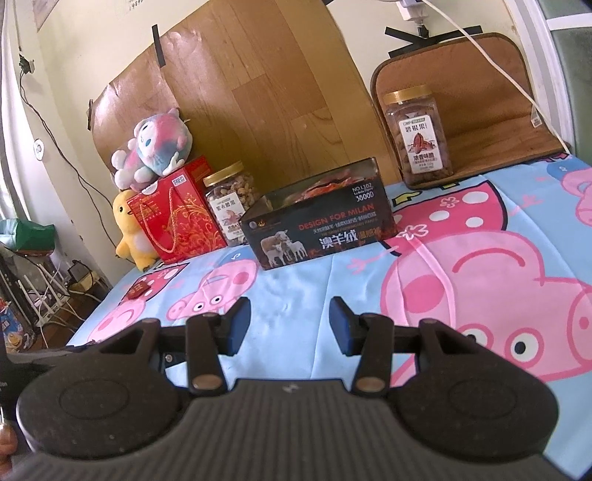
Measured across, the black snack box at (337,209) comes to 19.5 centimetres.
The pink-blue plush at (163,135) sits 51.6 centimetres from the camera.
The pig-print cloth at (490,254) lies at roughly 22.1 centimetres from the camera.
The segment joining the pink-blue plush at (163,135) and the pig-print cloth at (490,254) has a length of 59.8 centimetres.
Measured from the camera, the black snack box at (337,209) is 33.3 centimetres away.
